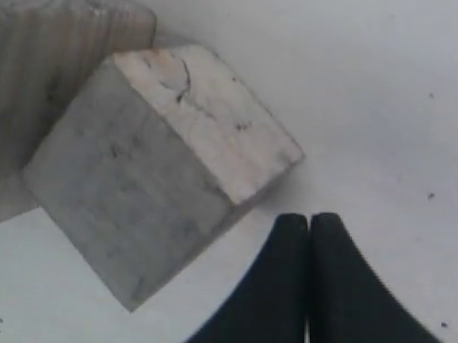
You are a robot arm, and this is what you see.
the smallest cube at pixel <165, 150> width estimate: 0.052 m
